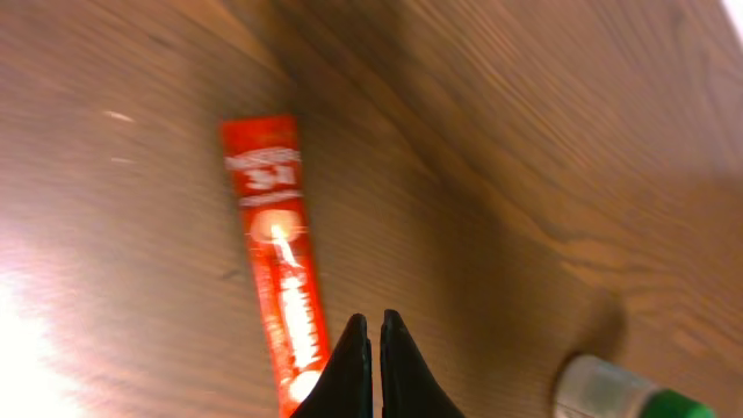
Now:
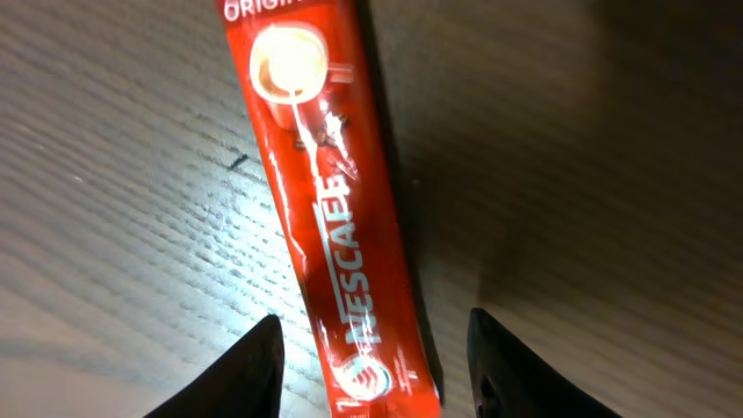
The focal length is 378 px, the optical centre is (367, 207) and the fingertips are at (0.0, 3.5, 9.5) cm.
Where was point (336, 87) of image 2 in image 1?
[299, 236]
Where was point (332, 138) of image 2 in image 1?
[297, 259]
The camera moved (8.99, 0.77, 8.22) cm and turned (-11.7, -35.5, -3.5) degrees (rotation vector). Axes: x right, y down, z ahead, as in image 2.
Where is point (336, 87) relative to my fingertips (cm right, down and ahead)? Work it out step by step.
Match in image 1: (299, 236)
Lens distortion: small
Without the rotation = (299, 236) rotated by (11.7, 35.5, 3.5) degrees = (548, 158)
Disparity in x = 548 - 336 = 212 px
Pixels from centre = 548 - 367 = 181 px
Depth = (focal length * move right - pixels from centre * move ahead) / disparity = (378 * 8.99 - 181 * 8.22) / 212 = (3398.22 - 1487.82) / 212 = 1910.4 / 212 = 9.0 cm
Right of the camera = (x - centre x) * depth / focal length = (336 - 367) * 9.0 / 378 = -0.7 cm
Down from the camera = (y - centre y) * depth / focal length = (87 - 207) * 9.0 / 378 = -2.9 cm
Offset = (right, down, depth) - fingertips = (-0.7, -2.9, 9.0) - (0.0, 3.5, 9.5) = (-0.7, -6.4, -0.5) cm
Would closing now pinch that exact spot? no
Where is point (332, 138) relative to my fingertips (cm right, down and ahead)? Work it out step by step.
Match in image 1: (297, 259)
Lens distortion: small
Without the rotation = (297, 259) rotated by (11.7, 35.5, 3.5) degrees = (543, 183)
Disparity in x = 543 - 332 = 211 px
Pixels from centre = 543 - 367 = 176 px
Depth = (focal length * move right - pixels from centre * move ahead) / disparity = (378 * 8.99 - 176 * 8.22) / 211 = (3398.22 - 1446.72) / 211 = 1951.5 / 211 = 9.2 cm
Right of the camera = (x - centre x) * depth / focal length = (332 - 367) * 9.2 / 378 = -0.9 cm
Down from the camera = (y - centre y) * depth / focal length = (138 - 207) * 9.2 / 378 = -1.7 cm
Offset = (right, down, depth) - fingertips = (-0.9, -1.7, 9.2) - (0.0, 3.5, 9.5) = (-0.9, -5.2, -0.3) cm
Would closing now pinch that exact spot? no
